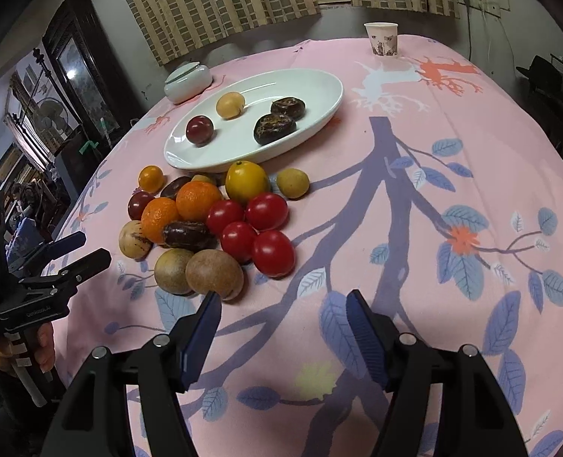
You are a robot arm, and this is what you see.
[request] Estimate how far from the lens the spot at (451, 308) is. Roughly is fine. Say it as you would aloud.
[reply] one hundred eight millimetres
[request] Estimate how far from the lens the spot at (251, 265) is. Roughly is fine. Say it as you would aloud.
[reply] one hundred seventy-four millimetres
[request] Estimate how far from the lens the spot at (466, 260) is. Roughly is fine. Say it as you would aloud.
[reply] one hundred twenty millimetres
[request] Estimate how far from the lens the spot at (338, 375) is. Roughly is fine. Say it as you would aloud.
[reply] one hundred eleven millimetres
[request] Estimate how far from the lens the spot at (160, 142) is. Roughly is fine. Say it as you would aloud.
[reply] three hundred eighty-three millimetres
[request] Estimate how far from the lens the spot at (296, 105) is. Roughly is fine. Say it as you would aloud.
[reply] two hundred fifty-one millimetres
